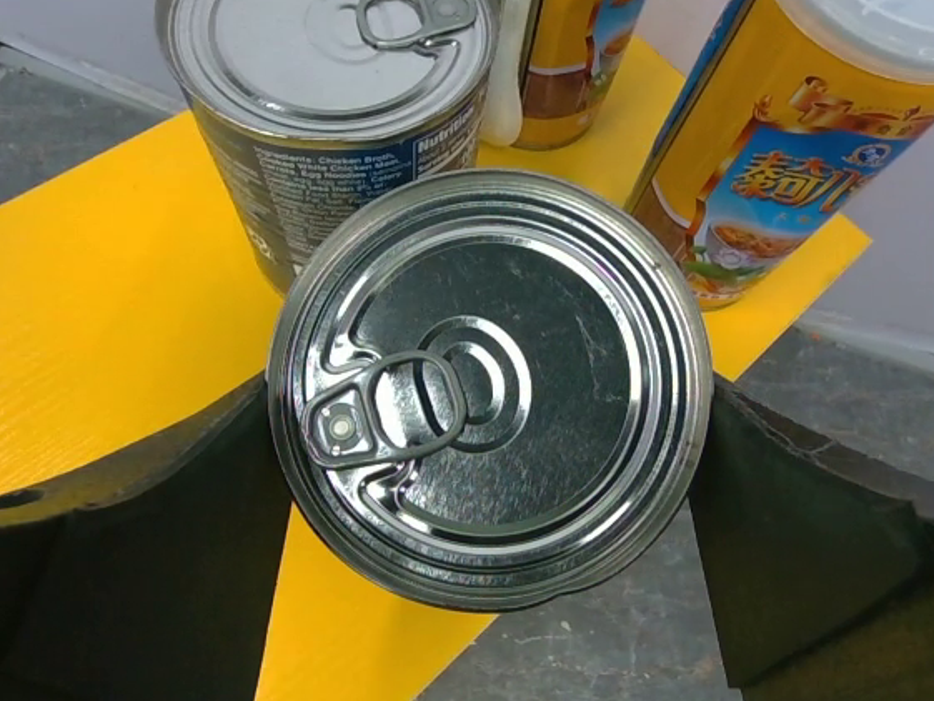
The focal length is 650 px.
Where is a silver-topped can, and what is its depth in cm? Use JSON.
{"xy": [493, 390], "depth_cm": 12.4}
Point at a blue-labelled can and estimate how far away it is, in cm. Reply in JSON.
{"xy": [325, 57], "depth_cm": 16.3}
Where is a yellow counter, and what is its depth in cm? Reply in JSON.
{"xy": [82, 340], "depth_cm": 23.3}
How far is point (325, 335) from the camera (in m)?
0.125
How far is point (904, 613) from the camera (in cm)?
6.6
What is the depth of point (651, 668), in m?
0.528
